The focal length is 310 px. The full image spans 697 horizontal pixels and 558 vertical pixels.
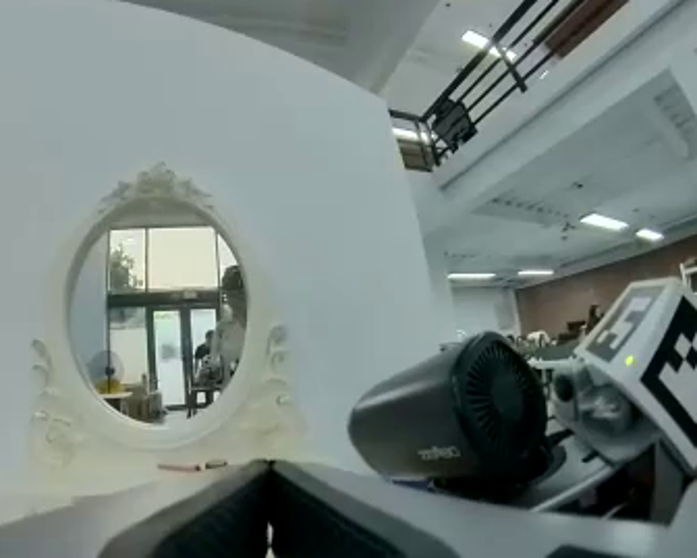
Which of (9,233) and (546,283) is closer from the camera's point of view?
(9,233)

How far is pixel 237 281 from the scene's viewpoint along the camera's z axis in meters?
0.727

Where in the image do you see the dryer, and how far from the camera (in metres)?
[457,417], 0.136 metres

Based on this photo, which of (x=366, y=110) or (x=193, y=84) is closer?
(x=193, y=84)

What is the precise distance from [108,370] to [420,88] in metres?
5.799

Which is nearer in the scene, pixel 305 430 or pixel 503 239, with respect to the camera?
pixel 305 430

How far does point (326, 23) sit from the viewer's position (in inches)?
157.19

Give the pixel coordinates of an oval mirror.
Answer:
(156, 301)

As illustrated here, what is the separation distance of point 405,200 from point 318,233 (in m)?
0.358

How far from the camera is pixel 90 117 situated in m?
0.657

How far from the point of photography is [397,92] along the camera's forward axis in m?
4.972

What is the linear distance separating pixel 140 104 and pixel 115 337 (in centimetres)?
68.7

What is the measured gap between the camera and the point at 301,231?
83.8 centimetres

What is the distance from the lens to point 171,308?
65.9 cm

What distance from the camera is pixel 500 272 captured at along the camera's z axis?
17.150 feet

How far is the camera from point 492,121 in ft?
8.608

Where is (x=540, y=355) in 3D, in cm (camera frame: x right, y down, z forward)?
(311.5, 115.4, 483.8)

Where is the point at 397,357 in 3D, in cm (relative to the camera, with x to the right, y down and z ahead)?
(14.1, 21.9, 88.4)

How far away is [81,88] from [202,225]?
63.4cm
